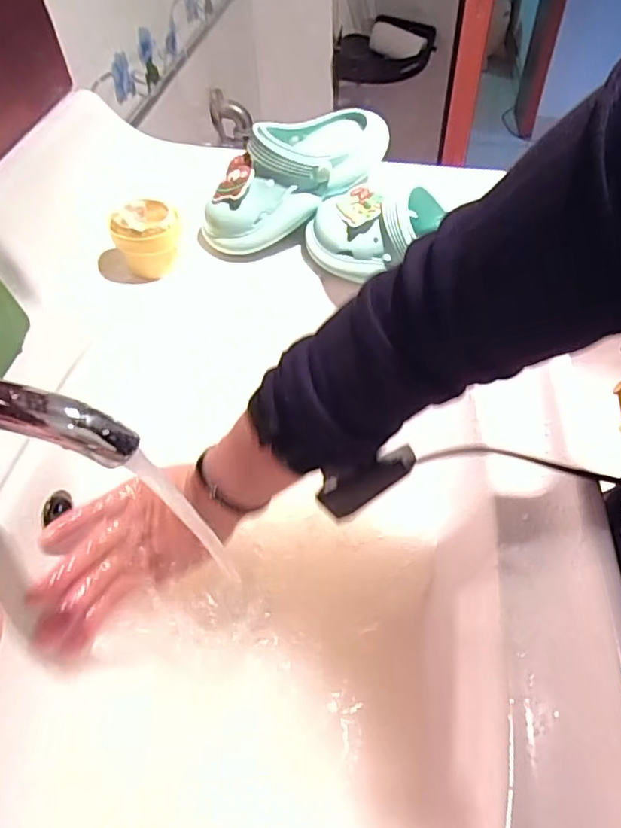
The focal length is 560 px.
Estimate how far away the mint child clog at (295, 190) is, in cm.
52.0
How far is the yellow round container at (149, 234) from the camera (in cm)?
49.6
